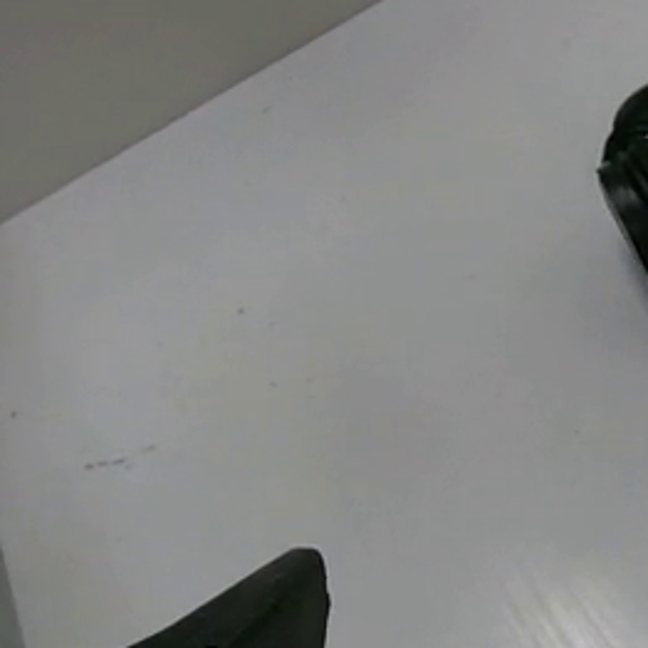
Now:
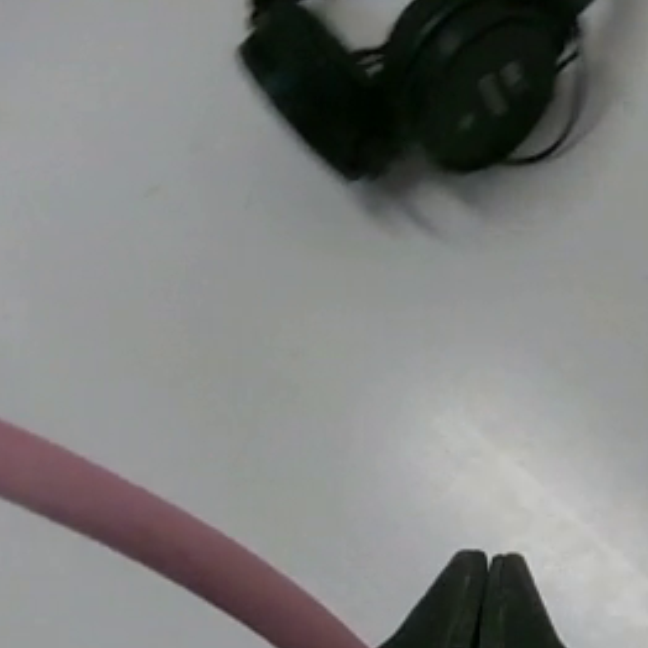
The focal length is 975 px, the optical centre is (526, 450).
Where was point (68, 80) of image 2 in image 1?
[415, 182]
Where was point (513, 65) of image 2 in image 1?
out of view
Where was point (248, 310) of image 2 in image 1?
[540, 389]
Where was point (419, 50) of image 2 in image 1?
out of view
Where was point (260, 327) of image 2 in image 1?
[549, 405]
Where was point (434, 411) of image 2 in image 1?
out of view
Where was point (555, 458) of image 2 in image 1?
out of view
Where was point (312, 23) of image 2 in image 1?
out of view
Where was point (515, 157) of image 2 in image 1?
out of view
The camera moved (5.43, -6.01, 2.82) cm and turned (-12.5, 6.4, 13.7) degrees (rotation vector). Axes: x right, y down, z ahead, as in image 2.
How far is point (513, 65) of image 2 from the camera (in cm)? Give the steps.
In image 1: out of view, so can't triangulate
Depth ≈ 35.1 cm
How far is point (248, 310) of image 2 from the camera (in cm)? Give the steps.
In image 1: (540, 389)
Lens distortion: small
With the camera's turn undone = (540, 389) rotated by (12.5, -6.4, -13.7) degrees = (388, 182)
Disparity in x = 388 - 248 = 140 px
Pixels from centre = 388 - 526 = -138 px
Depth = (focal length * move right - pixels from centre * move ahead) / disparity = (975 * 5.43 - (-138) * 2.82) / 140 = (5294.25 - (-389.16)) / 140 = 5683.41 / 140 = 40.6 cm
